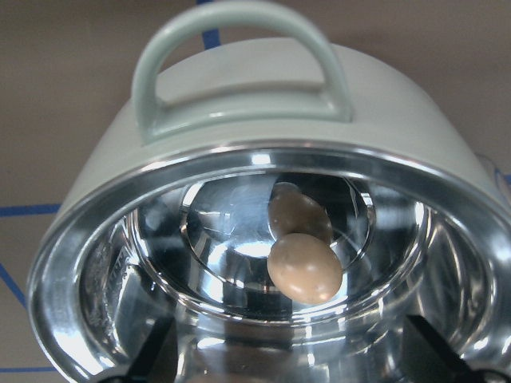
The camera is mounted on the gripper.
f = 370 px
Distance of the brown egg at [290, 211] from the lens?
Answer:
25.7 cm
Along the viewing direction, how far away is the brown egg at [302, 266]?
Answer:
23.3 cm
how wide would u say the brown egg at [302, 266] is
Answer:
5.0 cm
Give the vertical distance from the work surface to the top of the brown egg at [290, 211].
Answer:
6.4 cm
